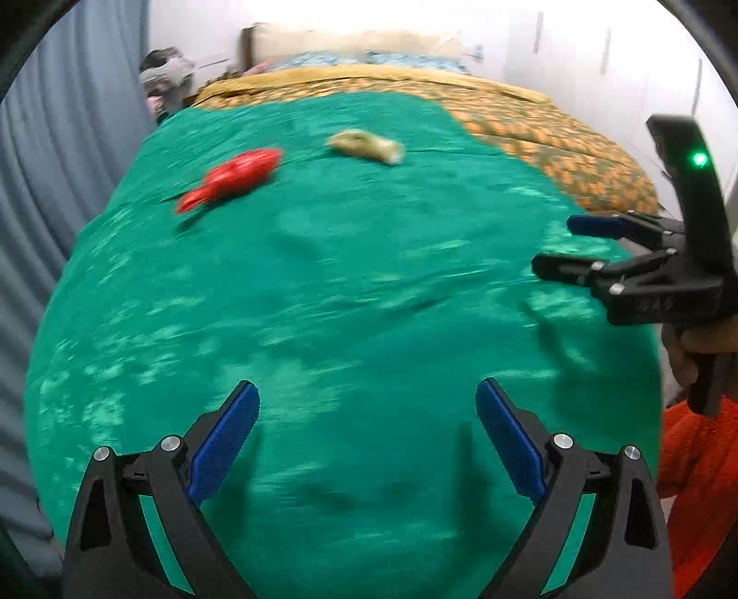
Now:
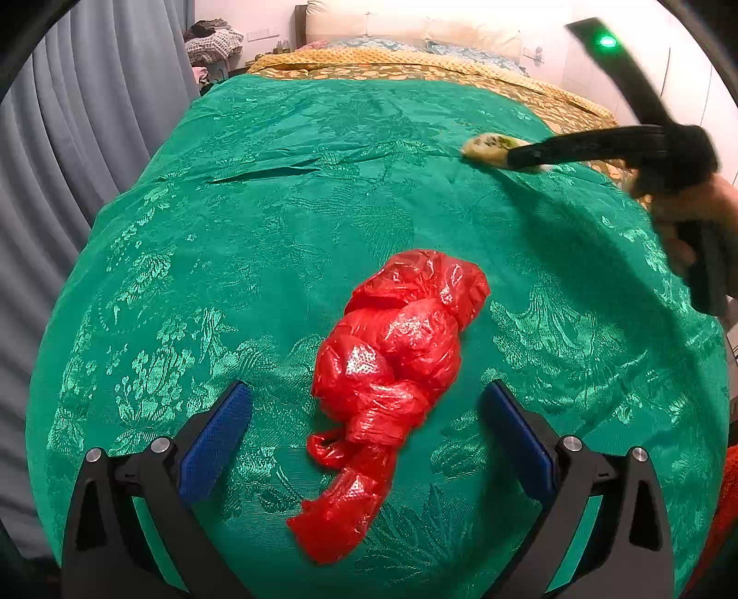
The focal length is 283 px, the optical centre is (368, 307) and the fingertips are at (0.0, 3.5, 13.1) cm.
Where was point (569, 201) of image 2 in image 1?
[435, 173]
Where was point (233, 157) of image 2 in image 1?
[176, 181]
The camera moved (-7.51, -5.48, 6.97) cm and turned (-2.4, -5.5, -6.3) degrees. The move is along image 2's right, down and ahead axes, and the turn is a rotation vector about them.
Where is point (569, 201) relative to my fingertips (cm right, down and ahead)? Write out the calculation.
Same point in image 1: (435, 173)
Lens distortion: too large to triangulate
Estimated depth ≈ 21.7 cm
Right of the camera ≈ 20.4 cm
Down from the camera ≈ -10.8 cm
From the fingertips = (right, down, depth) − fingertips = (20.4, -10.8, 21.7) − (0.0, 3.5, 13.1) = (20.4, -14.3, 8.6) cm
Between the fingers? no
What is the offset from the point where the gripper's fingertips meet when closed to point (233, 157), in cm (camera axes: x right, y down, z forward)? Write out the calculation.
Same point in image 1: (176, 181)
Lens distortion: too large to triangulate
Estimated depth ≈ 23.8 cm
Right of the camera ≈ -14.0 cm
Down from the camera ≈ -15.6 cm
From the fingertips = (right, down, depth) − fingertips = (-14.0, -15.6, 23.8) − (0.0, 3.5, 13.1) = (-14.0, -19.1, 10.7) cm
Between the fingers? no
